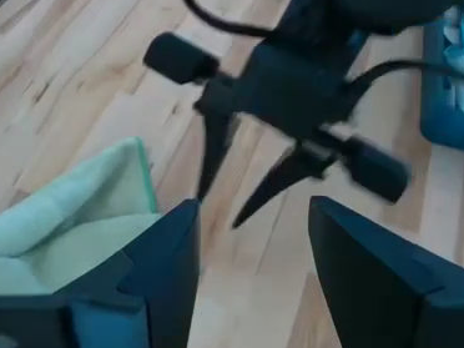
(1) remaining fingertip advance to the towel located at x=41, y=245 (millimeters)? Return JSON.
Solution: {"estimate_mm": 204}
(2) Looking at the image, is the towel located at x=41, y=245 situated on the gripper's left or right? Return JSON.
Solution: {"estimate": "left"}
